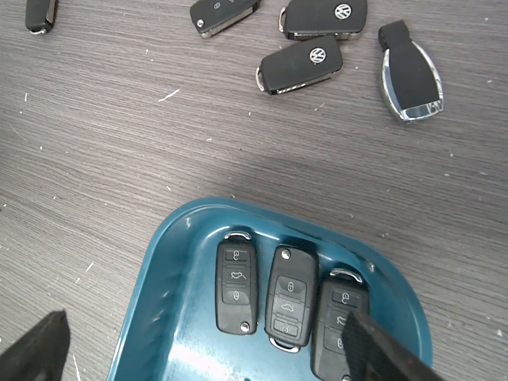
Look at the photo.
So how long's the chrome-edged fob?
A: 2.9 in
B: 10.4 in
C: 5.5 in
A
